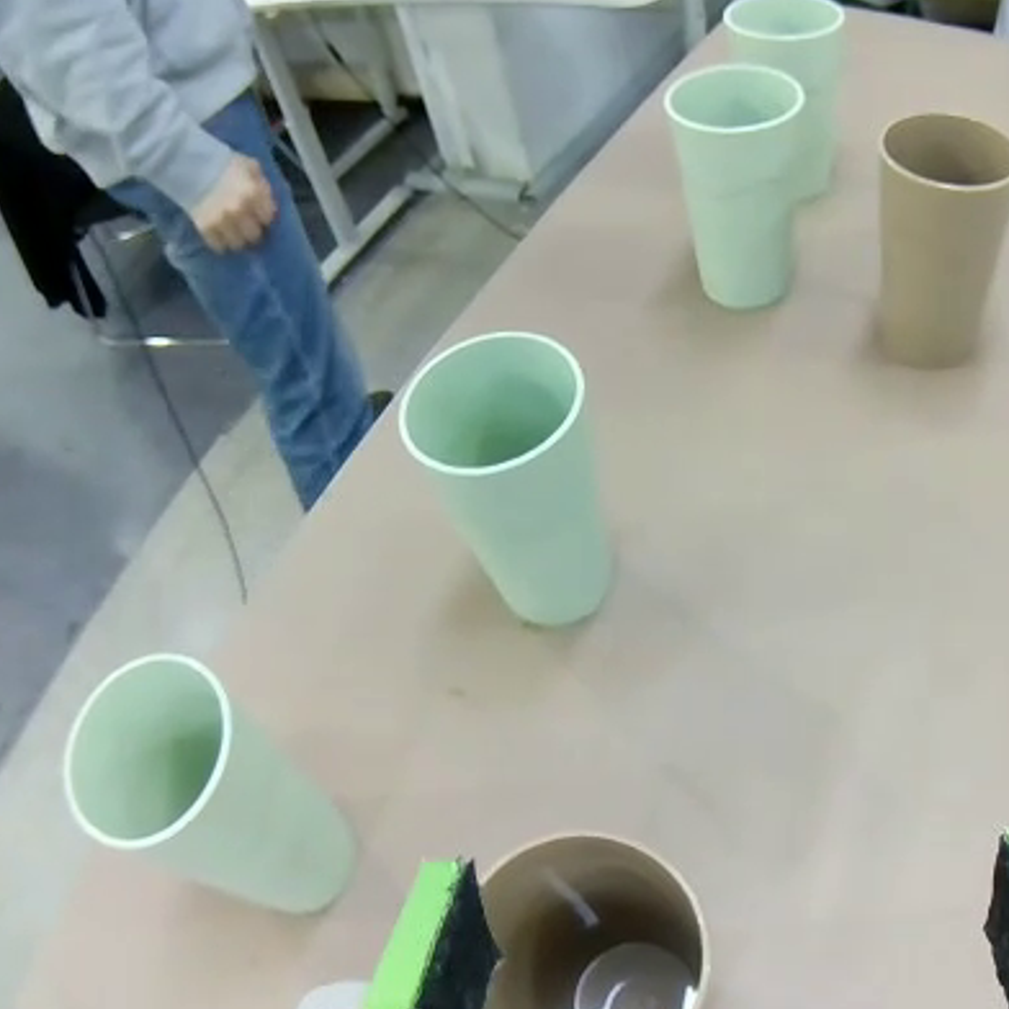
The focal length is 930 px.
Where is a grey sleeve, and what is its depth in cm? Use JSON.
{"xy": [55, 19], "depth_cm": 66.3}
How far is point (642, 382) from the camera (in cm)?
63.0
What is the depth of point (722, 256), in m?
0.616
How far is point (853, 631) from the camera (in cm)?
51.4
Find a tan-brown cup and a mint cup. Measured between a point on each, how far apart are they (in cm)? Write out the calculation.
Tan-brown cup: pixel (935, 279), depth ≈ 53.4 cm
Mint cup: pixel (495, 425), depth ≈ 47.6 cm
Offset across the image ≈ 27.7 cm
Depth offset = 53.4 - 47.6 = 5.8 cm
Distance = √(offset across the image² + depth offset²) = √(27.7² + 5.8²) = 28.3 cm
